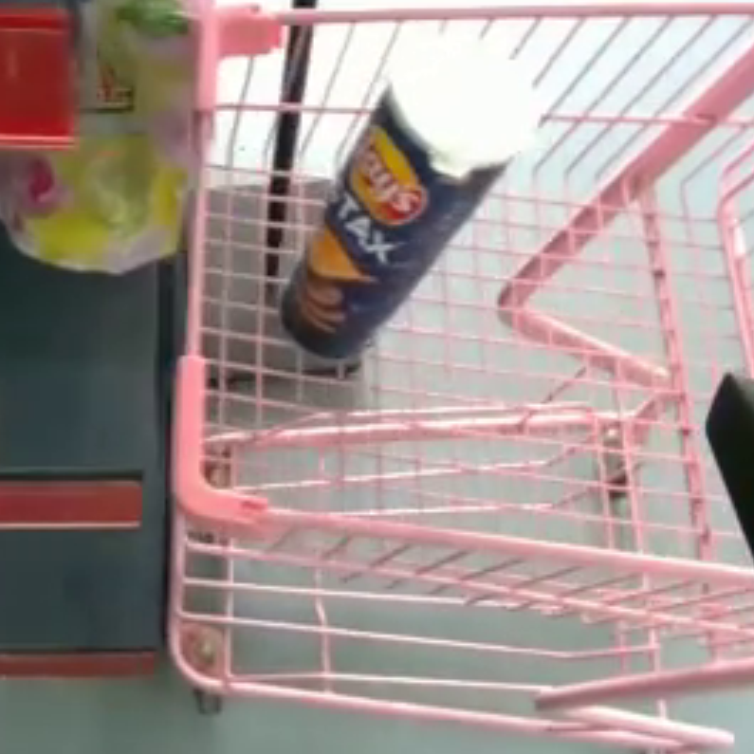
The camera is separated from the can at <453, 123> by 16 in.
